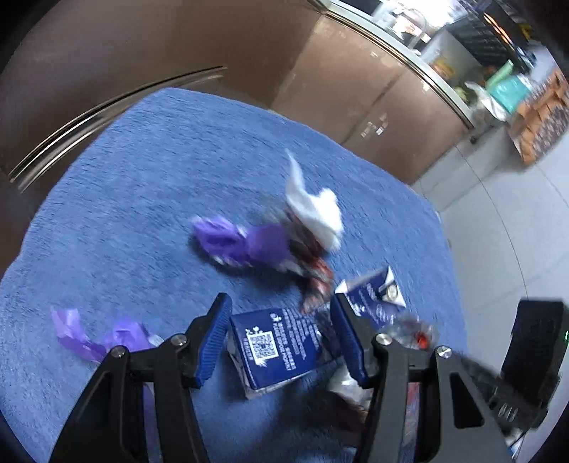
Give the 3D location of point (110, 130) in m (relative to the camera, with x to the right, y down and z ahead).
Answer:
(-0.170, -0.108, 0.147)

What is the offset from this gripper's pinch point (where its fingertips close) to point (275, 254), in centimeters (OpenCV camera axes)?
(-0.4, -2.5, 0.2)

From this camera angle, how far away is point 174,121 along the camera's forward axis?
18.7 cm

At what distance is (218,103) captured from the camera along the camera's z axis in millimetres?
232

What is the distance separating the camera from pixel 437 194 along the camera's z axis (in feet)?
2.795

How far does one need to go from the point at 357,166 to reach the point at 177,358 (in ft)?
1.028

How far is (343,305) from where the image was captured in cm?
10.1

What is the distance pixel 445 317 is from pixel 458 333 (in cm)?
5.3

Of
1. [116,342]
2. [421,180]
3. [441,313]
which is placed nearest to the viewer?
[116,342]

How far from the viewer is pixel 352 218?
0.749 ft

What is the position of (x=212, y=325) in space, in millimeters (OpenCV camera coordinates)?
(-30, 38, 87)

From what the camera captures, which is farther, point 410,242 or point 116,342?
point 410,242

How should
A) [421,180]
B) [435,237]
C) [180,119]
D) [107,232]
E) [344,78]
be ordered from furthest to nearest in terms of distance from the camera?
[421,180], [344,78], [435,237], [180,119], [107,232]

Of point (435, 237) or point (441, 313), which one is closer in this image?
point (441, 313)

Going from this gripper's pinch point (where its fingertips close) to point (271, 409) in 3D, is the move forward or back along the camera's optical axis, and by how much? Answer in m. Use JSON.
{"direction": "back", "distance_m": 0.023}

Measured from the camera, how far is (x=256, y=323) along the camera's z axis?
0.103 metres

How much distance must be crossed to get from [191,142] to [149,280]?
135 millimetres

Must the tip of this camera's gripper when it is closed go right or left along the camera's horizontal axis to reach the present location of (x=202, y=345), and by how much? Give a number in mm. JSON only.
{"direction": "left", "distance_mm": 30}

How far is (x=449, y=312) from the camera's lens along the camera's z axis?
241 millimetres

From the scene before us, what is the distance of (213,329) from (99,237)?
104mm

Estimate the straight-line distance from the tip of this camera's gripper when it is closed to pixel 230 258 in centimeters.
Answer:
4.1

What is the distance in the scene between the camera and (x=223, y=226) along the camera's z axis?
140 mm

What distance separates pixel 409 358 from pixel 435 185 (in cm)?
108.4

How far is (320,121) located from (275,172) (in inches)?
38.72

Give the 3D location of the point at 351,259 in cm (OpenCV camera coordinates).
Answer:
(6.5, 1.9, 19.8)

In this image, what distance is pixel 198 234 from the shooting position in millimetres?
136

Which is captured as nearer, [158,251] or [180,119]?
[158,251]
